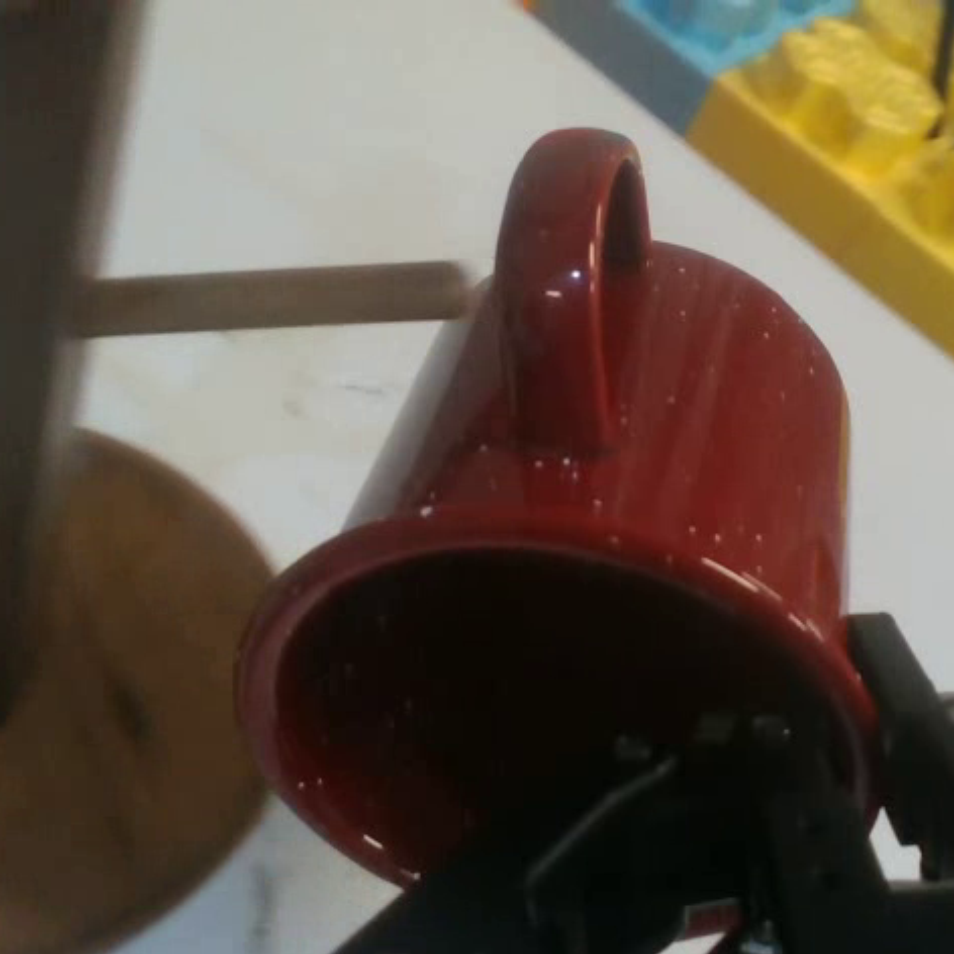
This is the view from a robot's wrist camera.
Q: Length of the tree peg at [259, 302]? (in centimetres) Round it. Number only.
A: 6
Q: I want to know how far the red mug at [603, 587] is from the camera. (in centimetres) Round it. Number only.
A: 21
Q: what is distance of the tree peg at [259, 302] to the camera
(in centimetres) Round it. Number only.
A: 20
